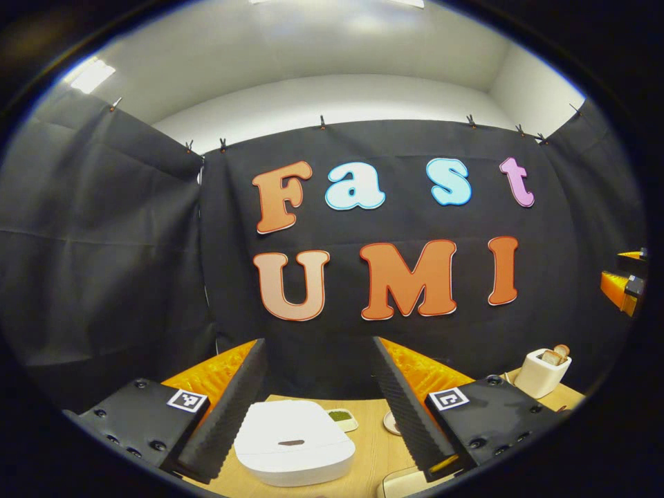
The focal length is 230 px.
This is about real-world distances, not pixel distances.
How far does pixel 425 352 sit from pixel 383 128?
108.3 cm

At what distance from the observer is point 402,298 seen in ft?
2.38

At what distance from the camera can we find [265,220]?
92.8 centimetres

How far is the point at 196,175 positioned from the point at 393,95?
143.3 cm

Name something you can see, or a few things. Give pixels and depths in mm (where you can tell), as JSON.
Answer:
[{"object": "wooden table", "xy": [367, 449]}, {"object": "square black-and-white marker", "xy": [187, 400], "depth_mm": 52}, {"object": "white rice cooker", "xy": [294, 443]}, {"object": "white toaster", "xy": [541, 372]}]

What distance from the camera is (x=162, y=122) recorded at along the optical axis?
145.2cm

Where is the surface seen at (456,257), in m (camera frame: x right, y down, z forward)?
(0.447, 0.033, 0.701)

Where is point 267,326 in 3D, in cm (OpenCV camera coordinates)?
(-27.2, 37.5, 86.4)

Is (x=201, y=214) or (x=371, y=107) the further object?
(x=371, y=107)

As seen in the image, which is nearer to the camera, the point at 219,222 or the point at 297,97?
the point at 219,222

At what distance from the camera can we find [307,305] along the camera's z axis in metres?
0.82

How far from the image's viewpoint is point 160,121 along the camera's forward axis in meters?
1.46

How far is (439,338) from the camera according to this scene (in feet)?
2.23

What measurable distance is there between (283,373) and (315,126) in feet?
4.45

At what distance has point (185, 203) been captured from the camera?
875 millimetres

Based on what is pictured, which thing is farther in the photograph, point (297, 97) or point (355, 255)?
point (297, 97)

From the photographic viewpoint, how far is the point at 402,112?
1140mm

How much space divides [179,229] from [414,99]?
5.626ft
